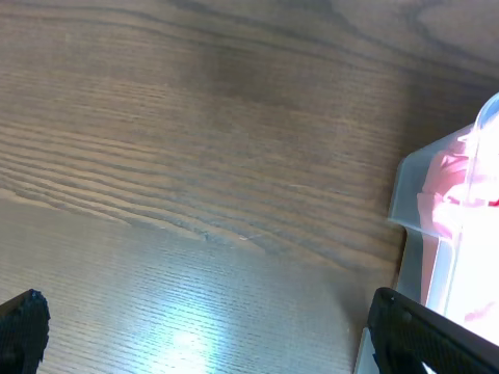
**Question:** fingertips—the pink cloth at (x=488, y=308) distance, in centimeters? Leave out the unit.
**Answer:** 24.3

